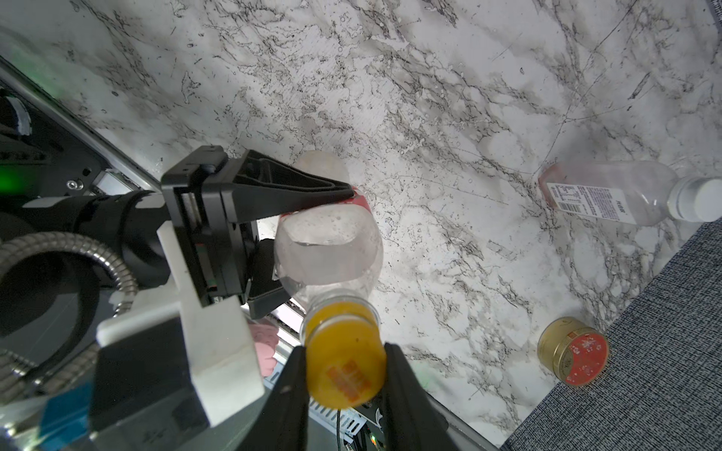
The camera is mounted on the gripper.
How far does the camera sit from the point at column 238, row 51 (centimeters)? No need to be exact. The point at column 238, row 51 sits about 28 cm away.
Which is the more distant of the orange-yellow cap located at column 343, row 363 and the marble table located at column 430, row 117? Probably the marble table.
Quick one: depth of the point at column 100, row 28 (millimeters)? Looks like 258 mm.
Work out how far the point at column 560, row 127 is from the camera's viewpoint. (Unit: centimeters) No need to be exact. 37 cm.
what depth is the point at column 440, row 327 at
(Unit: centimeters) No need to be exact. Estimated at 40 cm.
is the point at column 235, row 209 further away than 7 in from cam No
